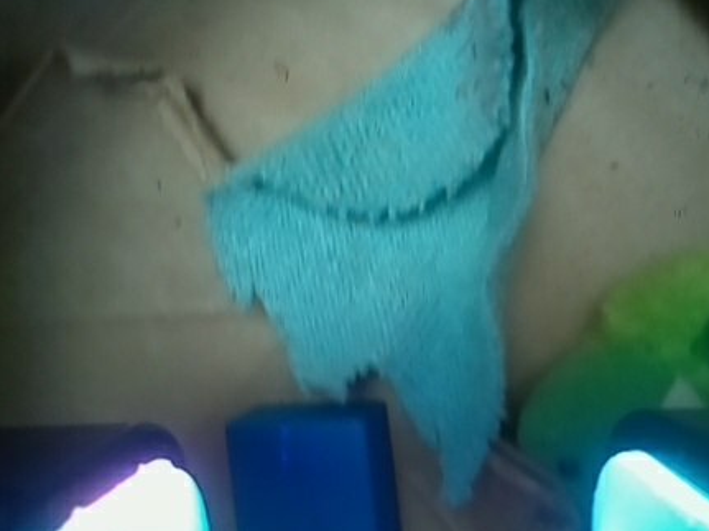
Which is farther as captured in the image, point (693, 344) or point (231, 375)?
point (231, 375)

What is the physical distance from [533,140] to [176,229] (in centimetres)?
9.4

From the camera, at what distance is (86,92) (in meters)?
0.149

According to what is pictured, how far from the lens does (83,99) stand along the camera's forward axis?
5.88 inches

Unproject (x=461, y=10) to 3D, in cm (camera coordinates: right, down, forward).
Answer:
(2.6, -6.2, 13.0)

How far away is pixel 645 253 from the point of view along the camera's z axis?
137 millimetres

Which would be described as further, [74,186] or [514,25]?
[74,186]

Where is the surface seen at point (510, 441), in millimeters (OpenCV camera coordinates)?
(33, 37, 113)

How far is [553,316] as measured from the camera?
0.140 metres

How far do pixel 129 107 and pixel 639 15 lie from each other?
0.139 meters

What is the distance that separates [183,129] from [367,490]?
102 mm

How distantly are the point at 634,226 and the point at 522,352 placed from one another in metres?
0.044

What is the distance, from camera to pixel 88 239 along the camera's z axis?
0.151 meters

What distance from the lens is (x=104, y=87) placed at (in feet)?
0.484

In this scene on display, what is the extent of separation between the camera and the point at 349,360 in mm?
128

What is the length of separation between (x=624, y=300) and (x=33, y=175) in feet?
0.519

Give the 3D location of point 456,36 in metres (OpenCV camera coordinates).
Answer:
(0.025, -0.056, 0.131)

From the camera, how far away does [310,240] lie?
131 millimetres

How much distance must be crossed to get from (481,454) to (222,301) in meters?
0.077

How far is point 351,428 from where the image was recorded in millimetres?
120
